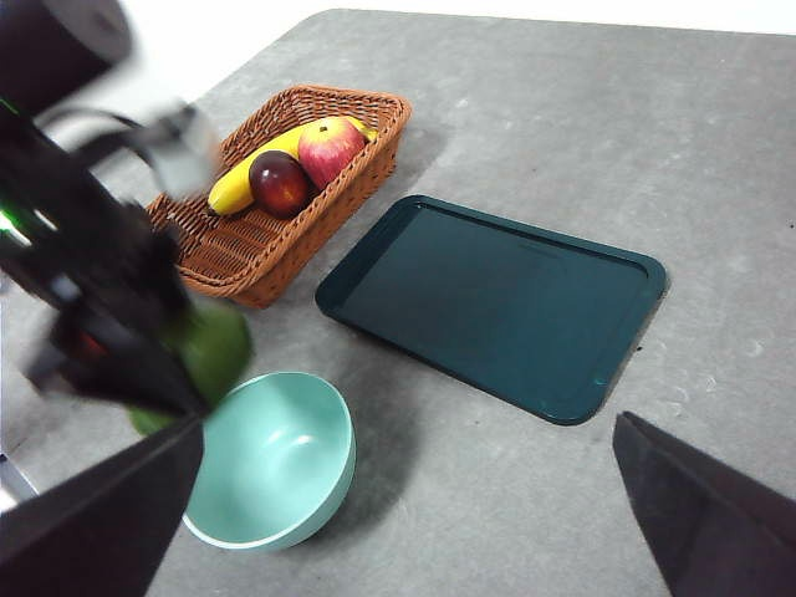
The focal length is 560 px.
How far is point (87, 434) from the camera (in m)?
0.480
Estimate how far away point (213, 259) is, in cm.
57.7
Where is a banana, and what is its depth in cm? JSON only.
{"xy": [243, 180], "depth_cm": 58.2}
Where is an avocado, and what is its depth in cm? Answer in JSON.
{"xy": [213, 355], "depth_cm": 29.4}
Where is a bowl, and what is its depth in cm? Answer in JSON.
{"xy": [275, 462], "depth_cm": 41.0}
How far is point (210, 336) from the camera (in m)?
0.297
